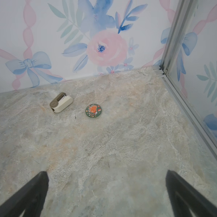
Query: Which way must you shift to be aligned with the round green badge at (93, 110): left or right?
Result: Hmm, left.
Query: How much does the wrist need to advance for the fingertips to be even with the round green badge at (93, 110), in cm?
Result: About 26.4 cm, forward only.
